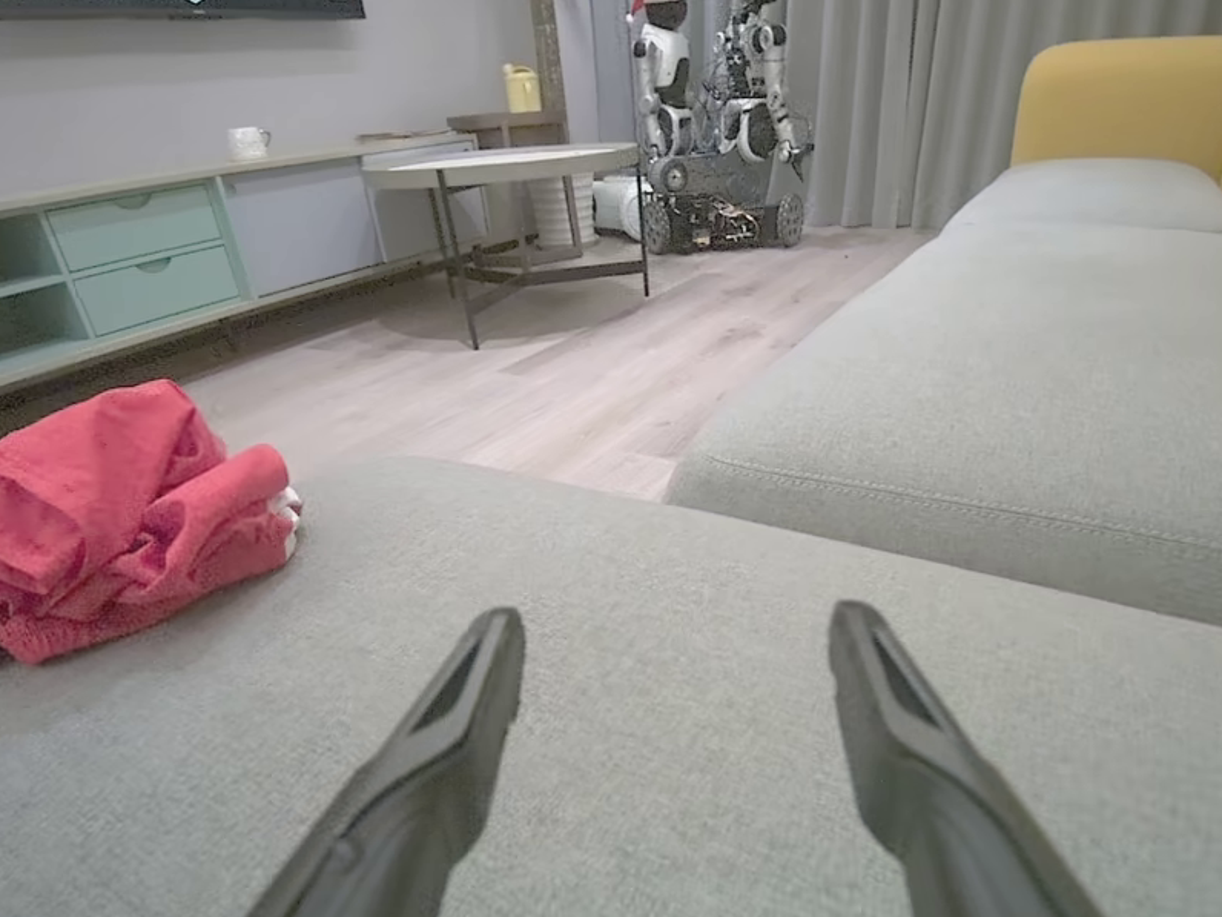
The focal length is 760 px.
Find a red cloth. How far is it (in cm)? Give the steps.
Location: (102, 516)
Opposite edges: (38, 422), (128, 633)
Apparent size = sqrt((128 - 38)^2 + (633 - 422)^2) = 229 px
Actual size: about 11.3 cm
Distance = focal length * actual size / apparent size = 760 * 11.3 / 229 = 37.5 cm
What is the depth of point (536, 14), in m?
3.093
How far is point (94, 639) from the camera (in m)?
0.375
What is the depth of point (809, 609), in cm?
36.5
